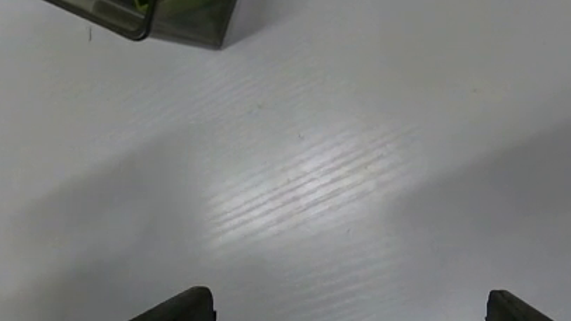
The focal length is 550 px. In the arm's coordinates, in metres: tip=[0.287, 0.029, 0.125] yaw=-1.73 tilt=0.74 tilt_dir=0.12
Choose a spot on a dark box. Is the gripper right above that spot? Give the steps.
Dark box: at (188, 18)
Where the gripper would land: (417, 233)
Error right in the picture ≈ -0.089 m
Error up in the picture ≈ 0.093 m
Picture right, in the arm's axes = (cos(yaw), sin(yaw)) = (cos(-1.73), sin(-1.73)) = (-0.159, -0.987)
Picture up, in the arm's axes = (-sin(yaw), cos(yaw)) = (0.987, -0.159)
Move = error right * picture right + error up * picture up = -0.089 * (-0.159, -0.987) + 0.093 * (0.987, -0.159) = (0.106, 0.073) m
New position = tip + move = (0.287, 0.029) + (0.106, 0.073) = (0.393, 0.102) m
Distance to move = sqrt(0.106^2 + 0.073^2) = 0.129 m
Lined up (within 0.02 m)? 0.129 >= 0.02, so no
